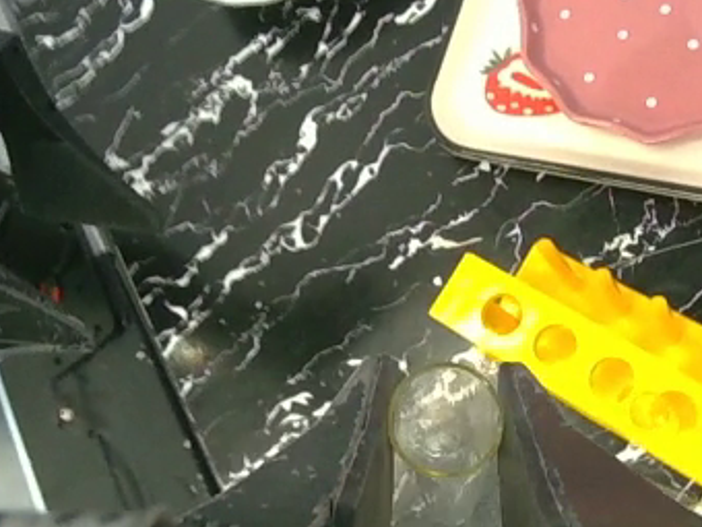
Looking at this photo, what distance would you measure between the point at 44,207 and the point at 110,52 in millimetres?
298

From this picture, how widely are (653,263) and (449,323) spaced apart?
14.1cm

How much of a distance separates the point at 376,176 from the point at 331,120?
2.45 inches

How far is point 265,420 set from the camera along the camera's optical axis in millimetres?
547

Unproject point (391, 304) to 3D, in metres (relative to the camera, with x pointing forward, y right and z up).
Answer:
(0.529, 0.027, -0.027)

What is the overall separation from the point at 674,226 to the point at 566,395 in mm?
152

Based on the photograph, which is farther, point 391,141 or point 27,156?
point 391,141

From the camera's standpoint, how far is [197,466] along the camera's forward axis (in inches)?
21.99

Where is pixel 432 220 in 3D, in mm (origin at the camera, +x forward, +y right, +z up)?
(534, 54, 29)

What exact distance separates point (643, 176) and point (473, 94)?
133mm

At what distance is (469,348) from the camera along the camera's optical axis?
496 millimetres

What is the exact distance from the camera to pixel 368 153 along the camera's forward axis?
57.2cm

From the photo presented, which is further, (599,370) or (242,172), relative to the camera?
(242,172)

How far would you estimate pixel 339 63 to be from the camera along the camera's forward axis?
1.990 feet

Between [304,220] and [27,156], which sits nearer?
[27,156]

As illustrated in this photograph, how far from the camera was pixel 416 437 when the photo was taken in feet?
0.442

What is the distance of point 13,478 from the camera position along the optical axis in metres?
0.623

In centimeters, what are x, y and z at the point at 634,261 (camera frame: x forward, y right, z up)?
(46.5, 16.9, 0.1)

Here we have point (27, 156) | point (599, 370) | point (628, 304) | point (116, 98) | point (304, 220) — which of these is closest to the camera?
point (599, 370)

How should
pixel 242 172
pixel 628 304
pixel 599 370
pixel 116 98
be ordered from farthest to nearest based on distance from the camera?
pixel 116 98 → pixel 242 172 → pixel 628 304 → pixel 599 370

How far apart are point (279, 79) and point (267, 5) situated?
7.2 cm

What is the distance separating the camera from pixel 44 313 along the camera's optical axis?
37.8cm

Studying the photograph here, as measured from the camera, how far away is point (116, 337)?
2.033ft
